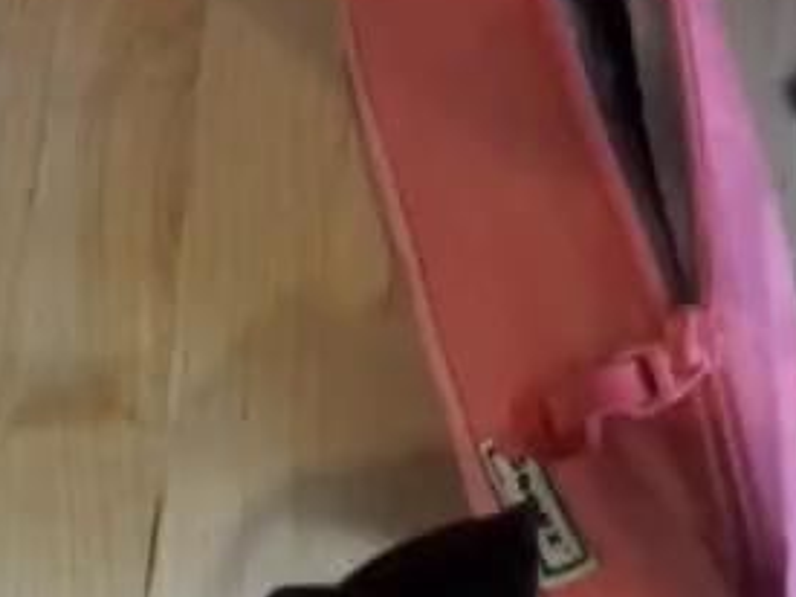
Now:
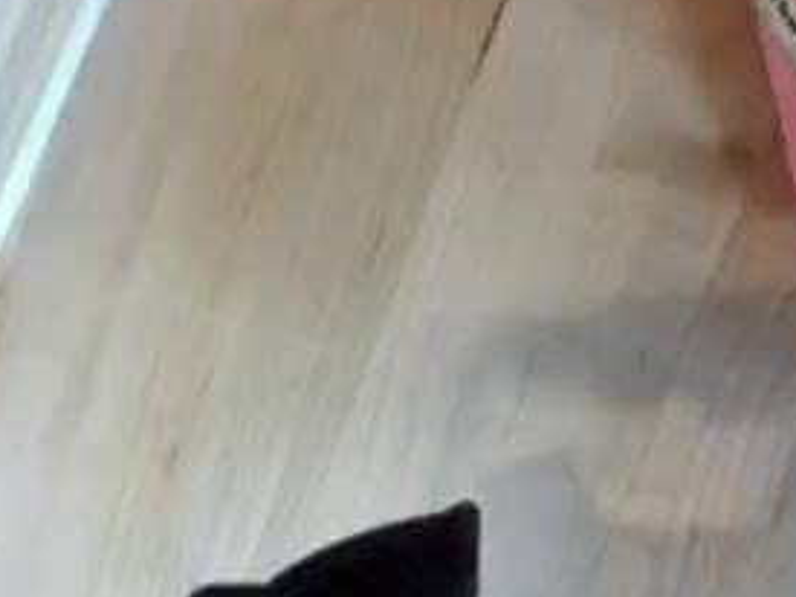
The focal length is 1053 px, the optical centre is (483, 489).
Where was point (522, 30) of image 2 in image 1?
[183, 541]
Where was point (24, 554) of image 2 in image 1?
out of view
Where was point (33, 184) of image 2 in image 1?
out of view
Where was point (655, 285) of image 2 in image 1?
out of view
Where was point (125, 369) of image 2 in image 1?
out of view
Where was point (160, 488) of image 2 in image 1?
out of view
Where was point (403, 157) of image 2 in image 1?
out of view
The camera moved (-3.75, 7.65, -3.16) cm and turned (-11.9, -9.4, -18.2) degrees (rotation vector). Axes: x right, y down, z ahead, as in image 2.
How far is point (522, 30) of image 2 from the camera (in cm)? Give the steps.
In image 1: (183, 541)
Lens distortion: small
Without the rotation = (183, 541) rotated by (11.9, 9.4, 18.2) degrees = (390, 257)
Shift in y = 257 − 30 = 227 px
Pixels from centre = 257 − 489 = -232 px
Depth = (focal length × move down − pixels from centre × move ahead) ÷ shift = (1053 × 7.65 − (-232) × (-3.16)) ÷ 227 = (8055.45 − 733.12) ÷ 227 = 7322.33 ÷ 227 = 32.3 cm
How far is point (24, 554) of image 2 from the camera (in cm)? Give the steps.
In image 1: out of view, so can't triangulate
Estimated depth ≈ 37.4 cm
